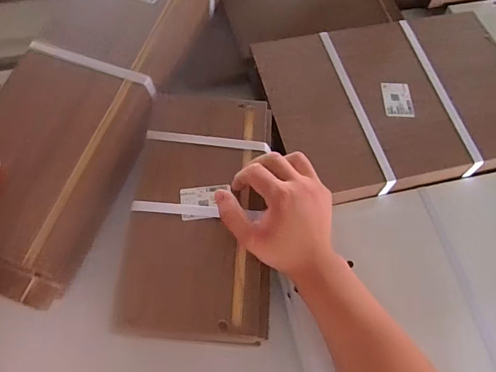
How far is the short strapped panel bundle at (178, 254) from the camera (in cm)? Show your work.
Endpoints: (207, 95), (187, 340)
Actual span ≈ 29.1 cm
Apparent span = sqrt((207 - 187)^2 + (340 - 95)^2) = 246 px
Focal length ≈ 380 px
Depth = focal length * actual span / apparent span = 380 * 29.1 / 246 = 45.0 cm
